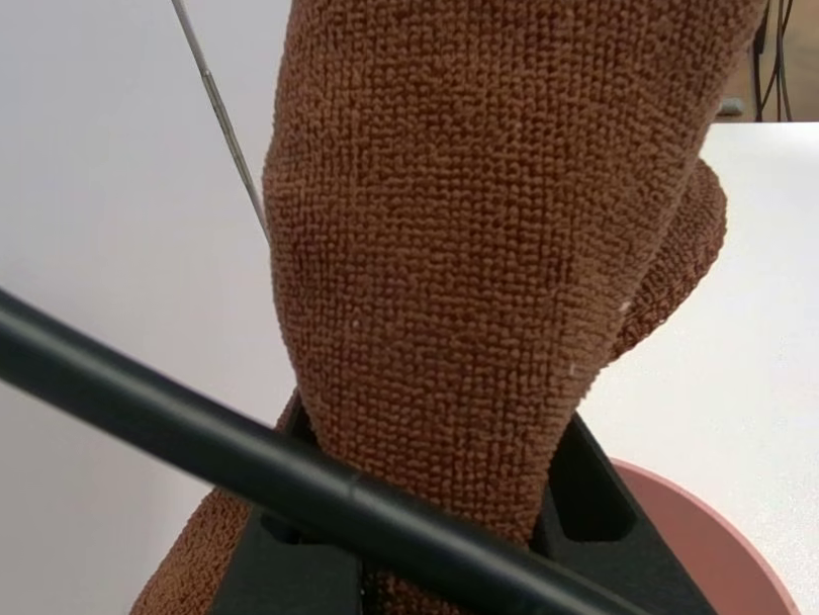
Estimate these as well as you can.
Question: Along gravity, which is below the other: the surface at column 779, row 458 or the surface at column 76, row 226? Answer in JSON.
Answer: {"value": "surface at column 779, row 458"}

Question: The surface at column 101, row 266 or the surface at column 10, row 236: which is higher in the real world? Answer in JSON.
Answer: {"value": "surface at column 10, row 236"}

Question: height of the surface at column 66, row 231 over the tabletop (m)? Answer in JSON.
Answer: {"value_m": 0.160}

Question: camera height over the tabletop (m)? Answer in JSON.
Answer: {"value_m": 0.263}

